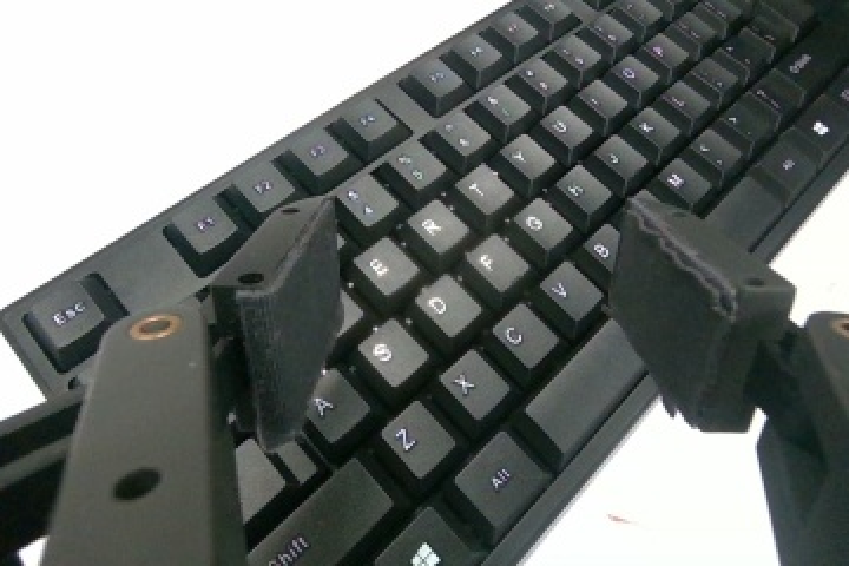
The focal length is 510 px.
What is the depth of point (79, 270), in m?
0.13
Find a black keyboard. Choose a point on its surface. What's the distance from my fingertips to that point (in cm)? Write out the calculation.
Where the fingertips would meet: pixel (466, 260), depth ≈ 10.8 cm
Black keyboard: pixel (706, 104), depth ≈ 17.3 cm
Ahead = object depth - fingertip depth = 17.3 - 10.8 = 6.5 cm
Right of the fingertips ≈ 8.4 cm
Down from the fingertips ≈ -5.6 cm
Distance = √(ahead² + right² + down²) = √(6.5² + 8.4² + (-5.6)²) = 12.0 cm
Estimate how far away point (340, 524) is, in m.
0.11
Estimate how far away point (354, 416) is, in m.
0.12
